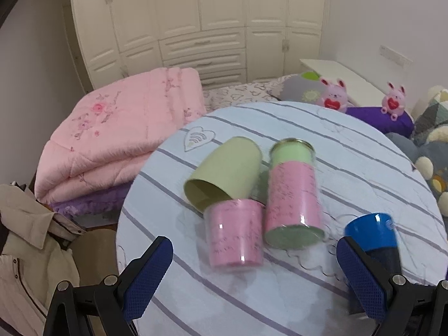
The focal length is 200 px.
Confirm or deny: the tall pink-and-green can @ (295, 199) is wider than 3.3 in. Nope.
